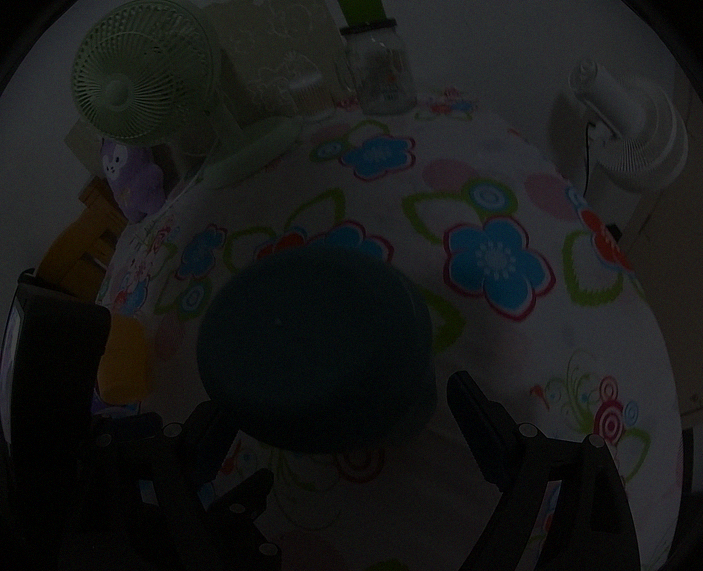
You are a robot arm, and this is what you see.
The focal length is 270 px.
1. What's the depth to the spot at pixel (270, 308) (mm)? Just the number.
61
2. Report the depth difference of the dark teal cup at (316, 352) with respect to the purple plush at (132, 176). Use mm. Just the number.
-280
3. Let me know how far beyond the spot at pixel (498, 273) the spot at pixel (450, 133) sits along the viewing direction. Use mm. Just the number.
91
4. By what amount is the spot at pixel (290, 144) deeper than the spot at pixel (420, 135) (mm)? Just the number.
69
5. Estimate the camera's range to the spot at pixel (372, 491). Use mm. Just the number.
123
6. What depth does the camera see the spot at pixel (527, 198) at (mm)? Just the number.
183
